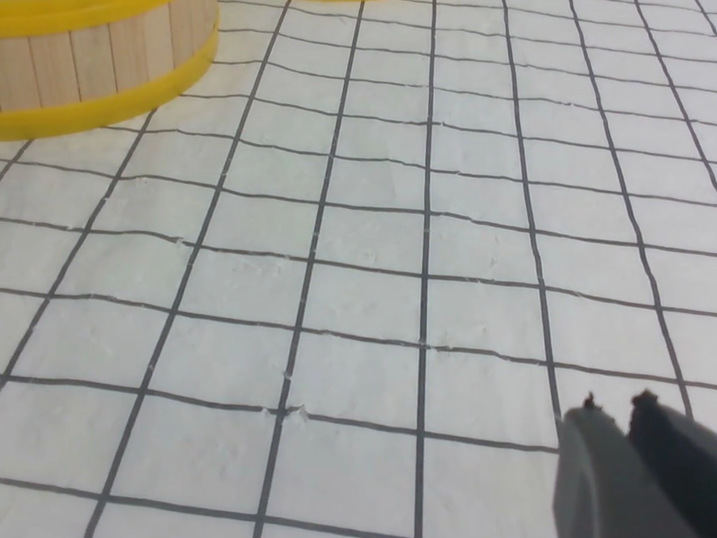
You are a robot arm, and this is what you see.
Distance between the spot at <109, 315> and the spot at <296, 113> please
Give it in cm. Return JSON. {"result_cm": 16.6}
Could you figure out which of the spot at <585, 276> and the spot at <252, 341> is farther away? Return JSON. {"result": "spot at <585, 276>"}
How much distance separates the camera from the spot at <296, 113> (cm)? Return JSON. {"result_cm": 39.9}
